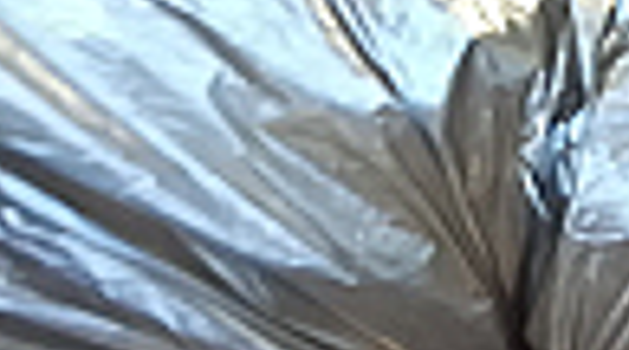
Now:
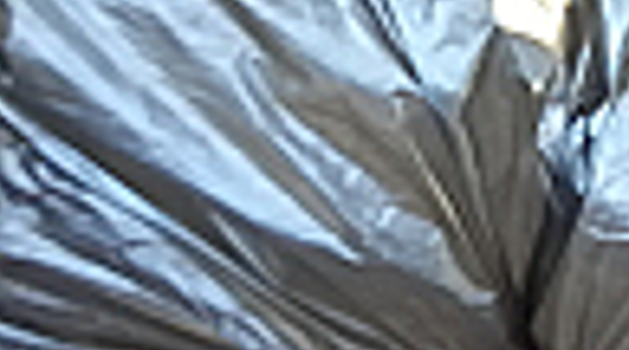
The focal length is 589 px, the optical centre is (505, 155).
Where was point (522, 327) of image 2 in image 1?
moved
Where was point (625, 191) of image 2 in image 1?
moved
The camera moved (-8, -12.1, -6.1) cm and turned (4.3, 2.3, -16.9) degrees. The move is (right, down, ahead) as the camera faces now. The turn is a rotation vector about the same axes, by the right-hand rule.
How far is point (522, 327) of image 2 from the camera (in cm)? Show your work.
Match in image 1: it moved, so can't triangulate
Depth ≈ 13.3 cm
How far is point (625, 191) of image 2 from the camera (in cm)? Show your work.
Match in image 1: it moved, so can't triangulate
Depth ≈ 12.0 cm
